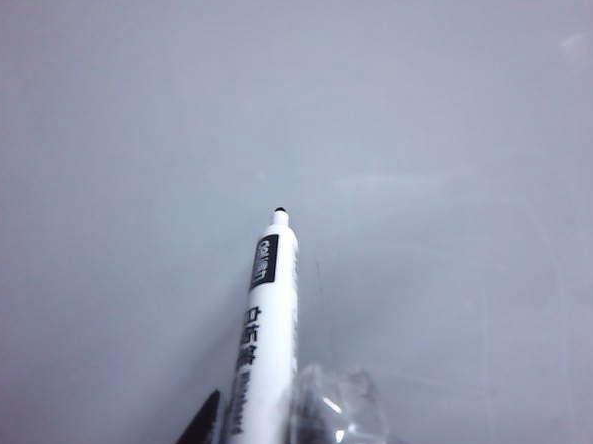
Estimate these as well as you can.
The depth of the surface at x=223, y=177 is 0.204 meters.
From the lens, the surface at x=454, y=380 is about 0.182 meters away.
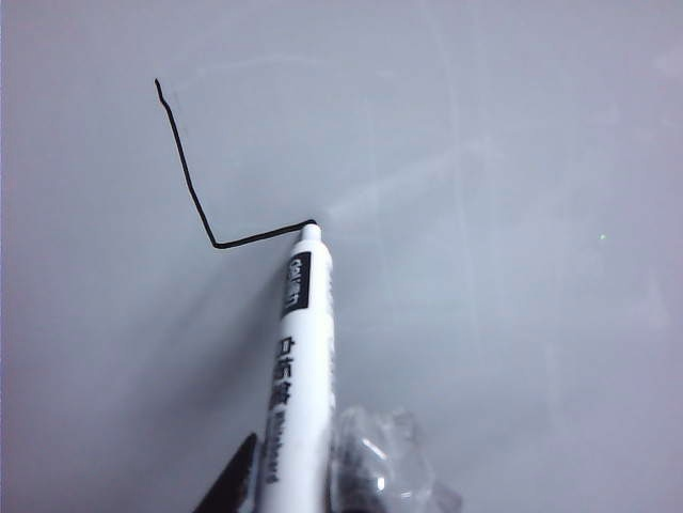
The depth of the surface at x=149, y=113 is 0.169 meters.
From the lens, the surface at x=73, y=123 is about 0.170 meters away.
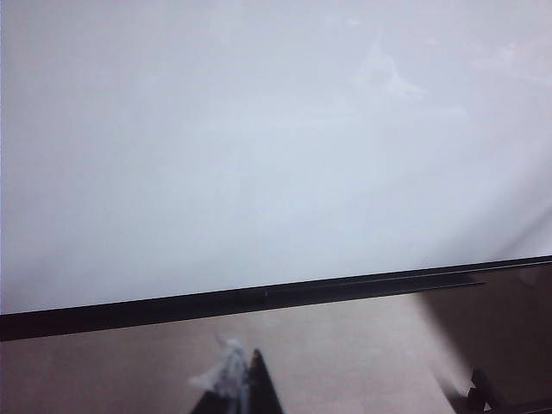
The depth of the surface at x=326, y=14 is 0.339 meters.
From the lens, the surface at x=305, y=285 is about 0.481 meters away.
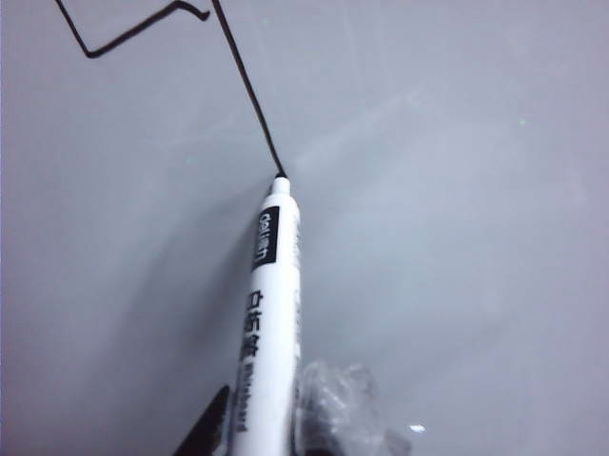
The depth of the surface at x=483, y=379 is 0.208 meters.
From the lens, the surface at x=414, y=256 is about 0.184 meters away.
